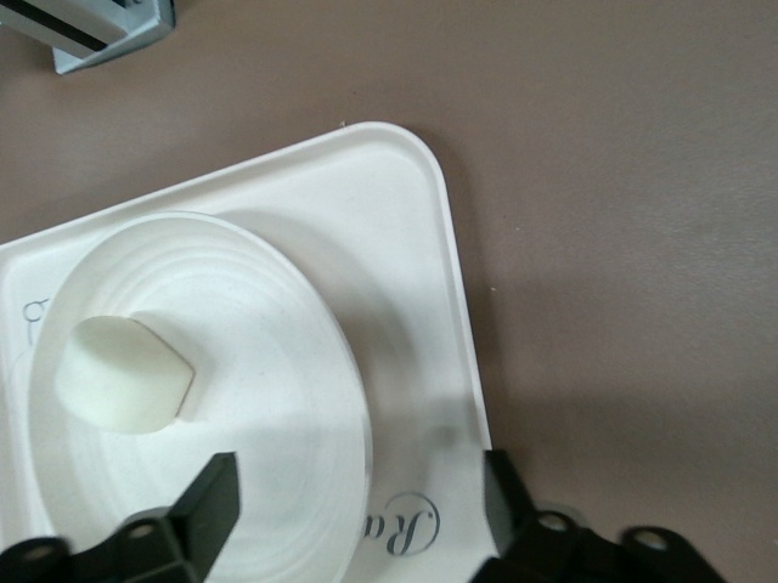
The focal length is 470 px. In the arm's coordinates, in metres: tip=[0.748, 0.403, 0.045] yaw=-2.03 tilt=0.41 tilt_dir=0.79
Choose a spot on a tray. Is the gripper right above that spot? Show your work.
Tray: at (349, 201)
Spot straight below the gripper: (399, 435)
Gap right in the picture ≈ -0.020 m
Gap up in the picture ≈ 0.102 m
Picture right, in the arm's axes = (cos(yaw), sin(yaw)) = (cos(-2.03), sin(-2.03)) = (-0.443, -0.896)
Picture up, in the arm's axes = (-sin(yaw), cos(yaw)) = (0.896, -0.443)
Move = gap right × picture right + gap up × picture up = -0.020 × (-0.443, -0.896) + 0.102 × (0.896, -0.443) = (0.100, -0.027) m
Goal = tip + move = (0.748, 0.403) + (0.100, -0.027) = (0.848, 0.376) m
Length of the move = √(0.100² + (-0.027)²) = 0.104 m
Lined up (within 0.02 m)? 0.104 ≥ 0.02, so no
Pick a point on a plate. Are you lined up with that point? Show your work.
Plate: at (274, 397)
Spot straight below the gripper: (399, 435)
Gap right in the picture ≈ -0.062 m
Gap up in the picture ≈ 0.013 m
Picture right, in the arm's axes = (cos(yaw), sin(yaw)) = (cos(-2.03), sin(-2.03)) = (-0.443, -0.896)
Picture up, in the arm's axes = (-sin(yaw), cos(yaw)) = (0.896, -0.443)
Move = gap right × picture right + gap up × picture up = -0.062 × (-0.443, -0.896) + 0.013 × (0.896, -0.443) = (0.039, 0.050) m
Goal = tip + move = (0.748, 0.403) + (0.039, 0.050) = (0.787, 0.453) m
Length of the move = √(0.039² + 0.050²) = 0.063 m
Lined up (within 0.02 m)? 0.063 ≥ 0.02, so no
